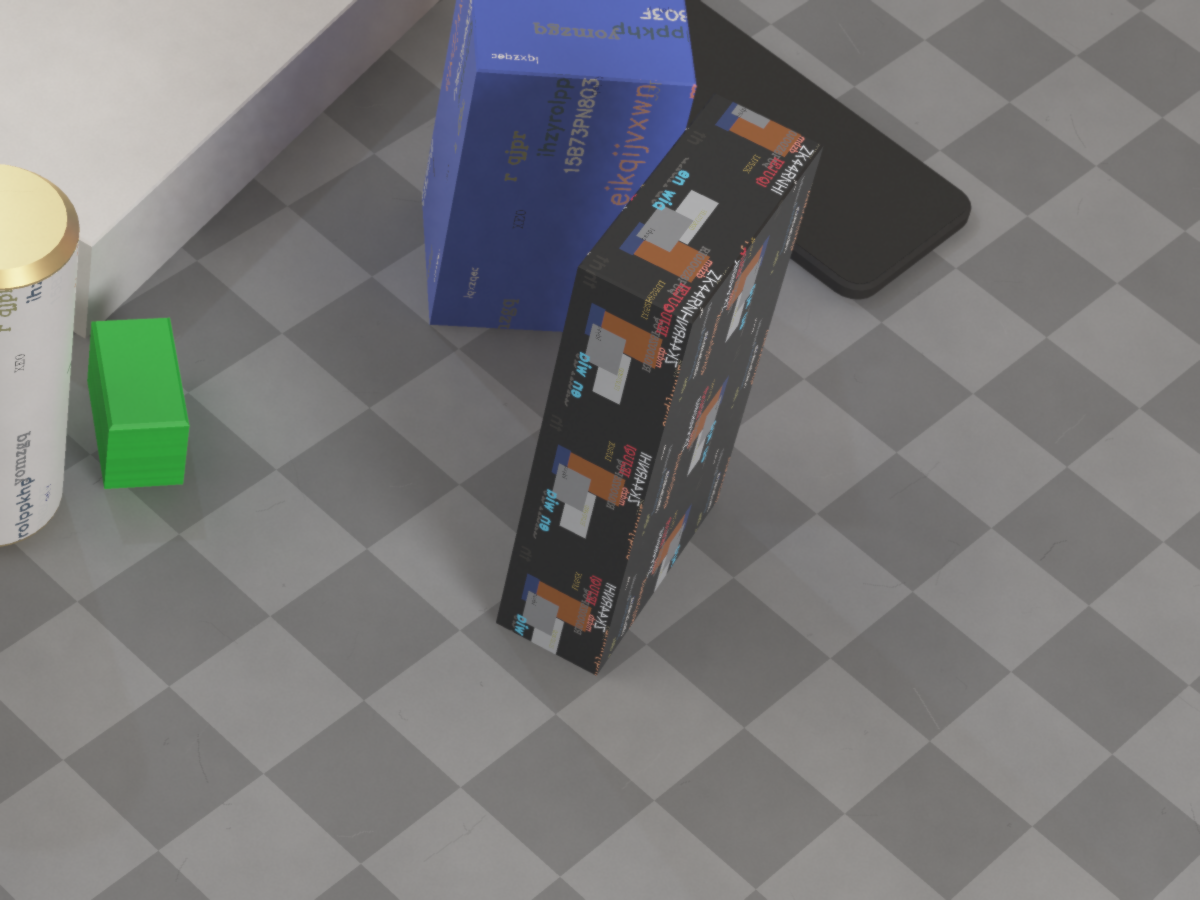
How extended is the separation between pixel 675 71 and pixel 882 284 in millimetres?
162

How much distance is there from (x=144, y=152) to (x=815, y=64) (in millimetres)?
297

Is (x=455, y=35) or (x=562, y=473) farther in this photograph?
(x=455, y=35)

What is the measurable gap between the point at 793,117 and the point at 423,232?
6.31 inches

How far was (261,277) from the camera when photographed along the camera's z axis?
1.206 metres

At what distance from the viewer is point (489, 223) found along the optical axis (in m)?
1.165

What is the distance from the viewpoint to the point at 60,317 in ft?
3.400

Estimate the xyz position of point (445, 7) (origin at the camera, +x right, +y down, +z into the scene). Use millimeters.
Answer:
(-61, -174, 1315)

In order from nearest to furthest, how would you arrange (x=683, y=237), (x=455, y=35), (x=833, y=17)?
1. (x=683, y=237)
2. (x=455, y=35)
3. (x=833, y=17)

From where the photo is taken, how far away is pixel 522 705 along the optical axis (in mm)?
1101

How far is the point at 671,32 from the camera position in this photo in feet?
3.729

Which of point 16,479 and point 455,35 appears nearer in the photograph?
point 16,479

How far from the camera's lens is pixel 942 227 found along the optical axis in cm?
126.8

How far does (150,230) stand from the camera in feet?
3.854

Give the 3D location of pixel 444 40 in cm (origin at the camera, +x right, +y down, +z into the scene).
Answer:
(-6.1, -16.0, 130.2)

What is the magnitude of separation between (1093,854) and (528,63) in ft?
1.055

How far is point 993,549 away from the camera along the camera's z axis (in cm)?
117.9
